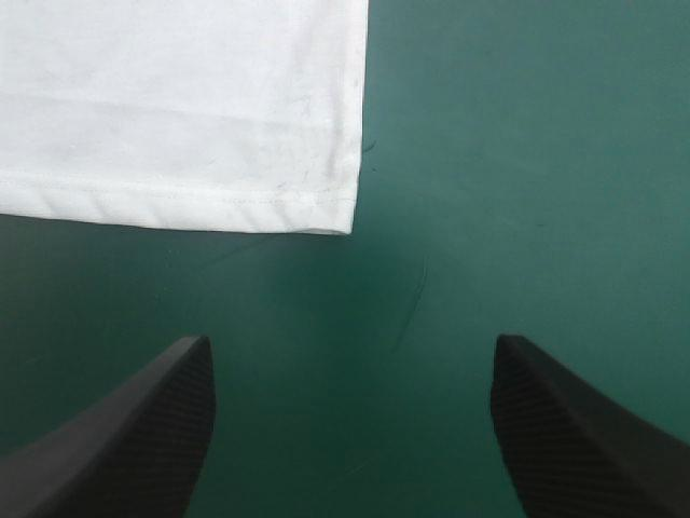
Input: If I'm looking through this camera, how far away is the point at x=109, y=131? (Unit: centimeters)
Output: 24.1 cm
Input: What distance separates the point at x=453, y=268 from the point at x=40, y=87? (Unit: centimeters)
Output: 20.4 cm
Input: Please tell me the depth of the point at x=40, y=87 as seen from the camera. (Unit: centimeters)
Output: 23.8 cm
